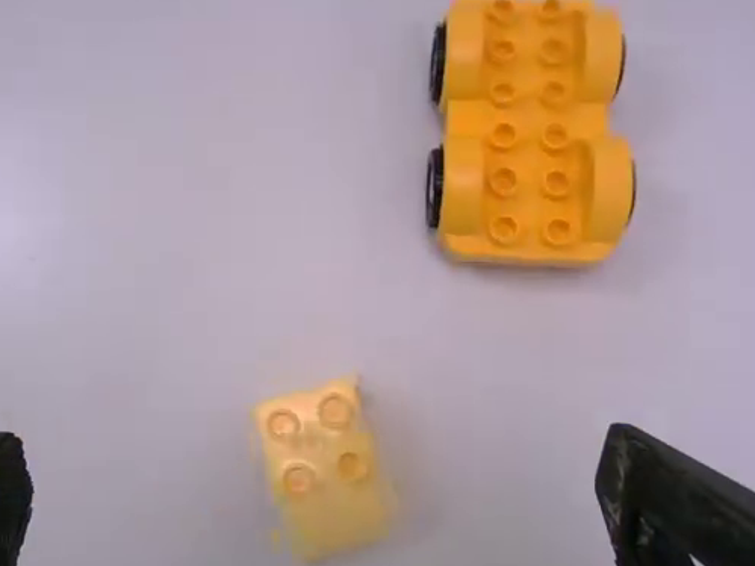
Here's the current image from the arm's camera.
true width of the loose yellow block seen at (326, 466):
3.1 cm
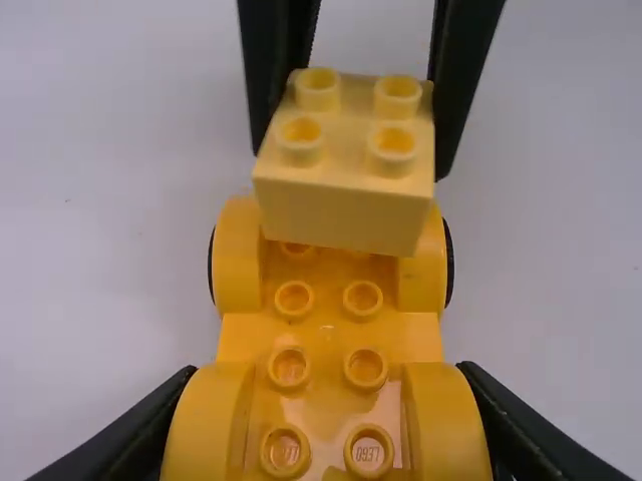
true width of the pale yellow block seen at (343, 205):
3.2 cm
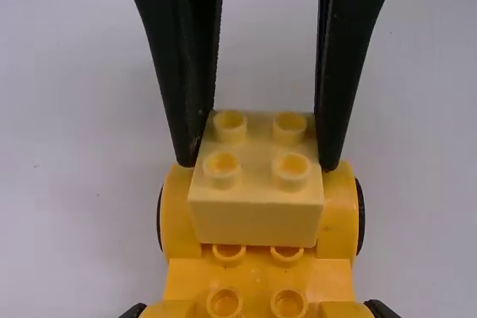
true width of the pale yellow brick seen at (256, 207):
3.2 cm
